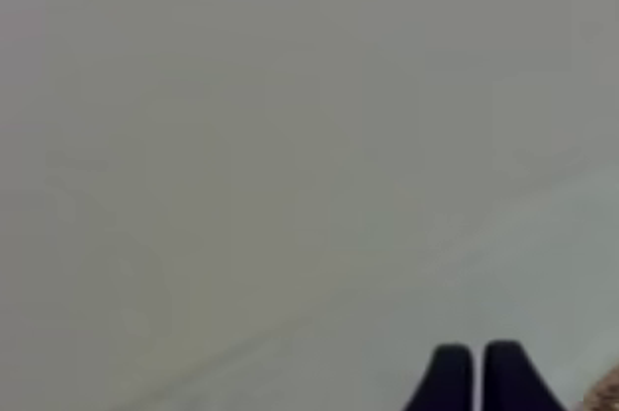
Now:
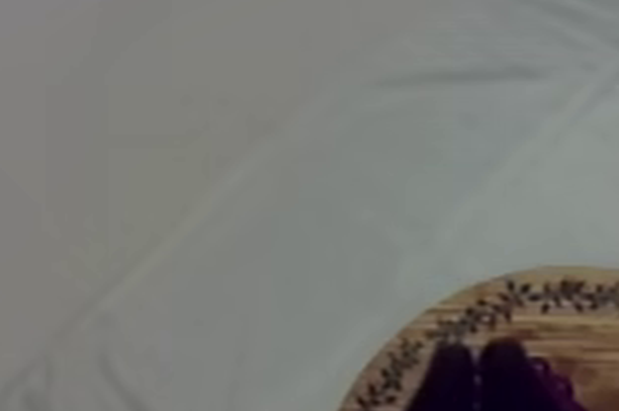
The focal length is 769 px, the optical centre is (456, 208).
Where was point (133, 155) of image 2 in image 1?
[439, 165]
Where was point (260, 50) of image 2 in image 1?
[557, 109]
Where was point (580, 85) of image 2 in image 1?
out of view
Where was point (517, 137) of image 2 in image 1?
out of view
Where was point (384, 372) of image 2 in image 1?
out of view
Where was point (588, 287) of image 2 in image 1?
out of view
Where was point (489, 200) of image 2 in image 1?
out of view
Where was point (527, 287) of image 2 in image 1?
out of view
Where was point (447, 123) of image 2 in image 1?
out of view
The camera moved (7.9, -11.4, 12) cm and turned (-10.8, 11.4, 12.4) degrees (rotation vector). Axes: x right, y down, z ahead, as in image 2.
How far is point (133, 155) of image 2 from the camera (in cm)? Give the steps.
In image 1: (439, 165)
Lens distortion: too large to triangulate
Depth by eye ≈ 58.2 cm
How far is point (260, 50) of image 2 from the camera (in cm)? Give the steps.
In image 1: (557, 109)
Lens distortion: too large to triangulate
Depth by eye ≈ 62.7 cm
